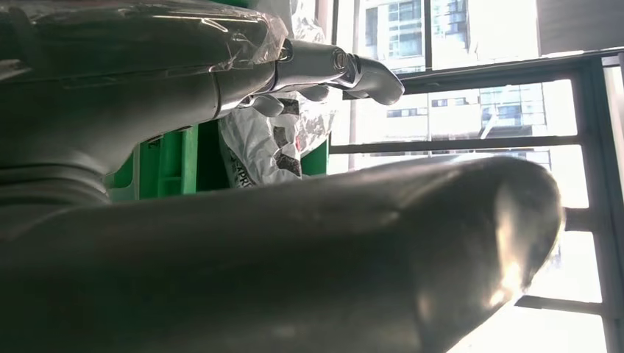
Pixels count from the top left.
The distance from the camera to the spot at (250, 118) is 0.28 m.
